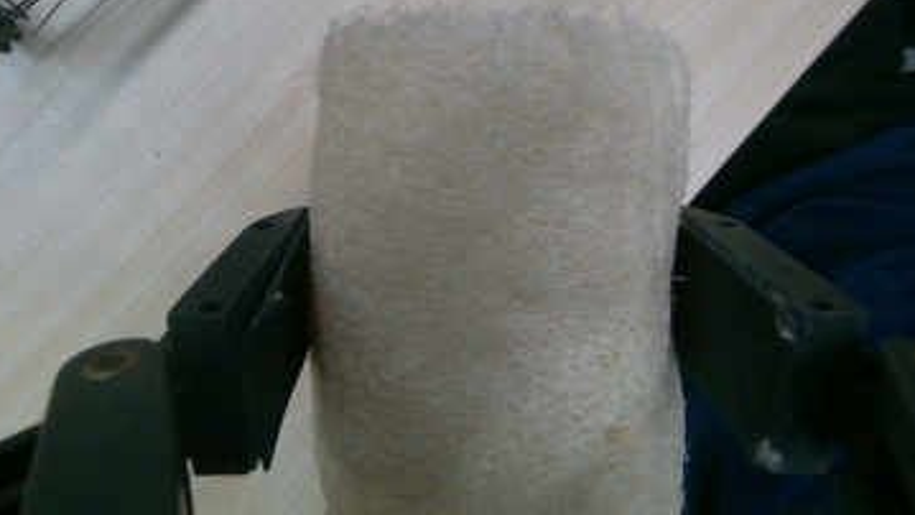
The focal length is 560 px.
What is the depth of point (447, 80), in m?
0.07
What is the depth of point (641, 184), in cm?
7.6
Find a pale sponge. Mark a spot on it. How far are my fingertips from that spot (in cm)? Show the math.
Where the fingertips would meet: at (483, 246), depth ≈ 11.4 cm
Pale sponge: at (500, 159), depth ≈ 7.2 cm
Ahead = object depth - fingertip depth = 7.2 - 11.4 = -4.2 cm
Right of the fingertips ≈ -0.1 cm
Down from the fingertips ≈ -1.4 cm
Distance = √(ahead² + right² + down²) = √((-4.2)² + (-0.1)² + (-1.4)²) = 4.4 cm
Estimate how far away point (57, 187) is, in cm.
16.0
